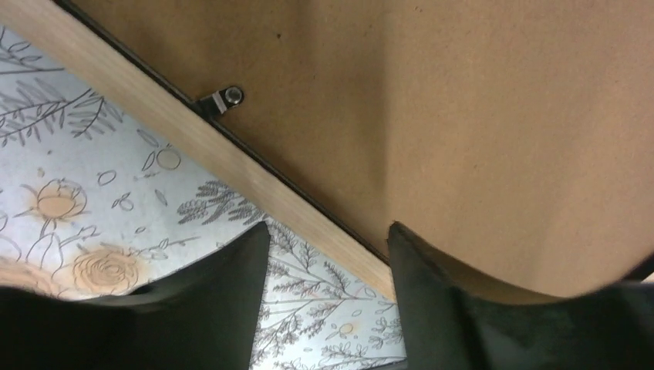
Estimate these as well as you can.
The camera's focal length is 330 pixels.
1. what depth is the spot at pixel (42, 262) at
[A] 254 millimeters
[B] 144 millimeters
[B] 144 millimeters
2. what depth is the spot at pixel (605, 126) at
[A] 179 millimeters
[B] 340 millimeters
[A] 179 millimeters
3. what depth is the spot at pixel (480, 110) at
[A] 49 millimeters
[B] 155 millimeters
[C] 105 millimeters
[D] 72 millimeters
[B] 155 millimeters
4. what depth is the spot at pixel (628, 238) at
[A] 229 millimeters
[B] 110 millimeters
[A] 229 millimeters
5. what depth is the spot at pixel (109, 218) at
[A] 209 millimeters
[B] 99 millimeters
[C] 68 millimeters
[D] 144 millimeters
[D] 144 millimeters
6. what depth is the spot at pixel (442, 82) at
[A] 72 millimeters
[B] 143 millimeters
[B] 143 millimeters
